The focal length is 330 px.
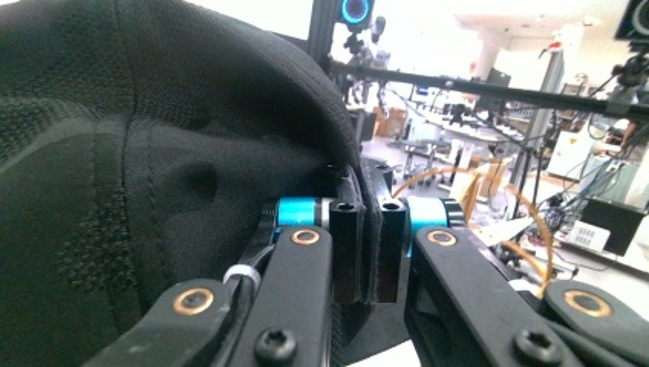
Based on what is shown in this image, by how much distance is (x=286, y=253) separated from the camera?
0.070 meters

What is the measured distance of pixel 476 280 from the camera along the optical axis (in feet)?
0.202

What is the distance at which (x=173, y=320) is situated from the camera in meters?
0.053

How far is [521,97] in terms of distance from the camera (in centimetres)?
109.7

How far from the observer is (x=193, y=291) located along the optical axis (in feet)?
0.197

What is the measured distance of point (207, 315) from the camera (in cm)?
5.4

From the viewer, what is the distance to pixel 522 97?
3.589 ft
